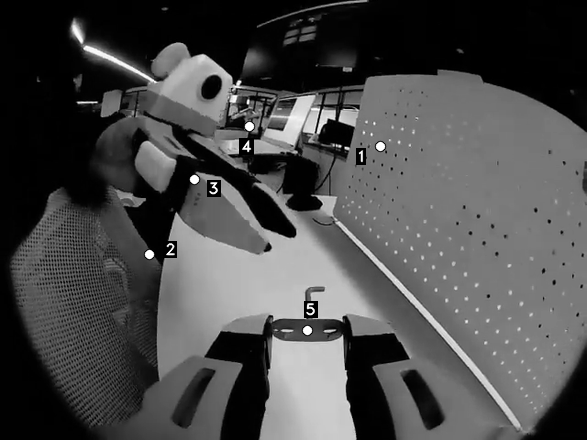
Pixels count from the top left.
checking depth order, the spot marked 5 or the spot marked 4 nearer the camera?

the spot marked 5

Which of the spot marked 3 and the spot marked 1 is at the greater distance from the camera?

the spot marked 1

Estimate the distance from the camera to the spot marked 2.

about 0.213 m

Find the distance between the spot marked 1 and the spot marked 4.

about 4.450 m

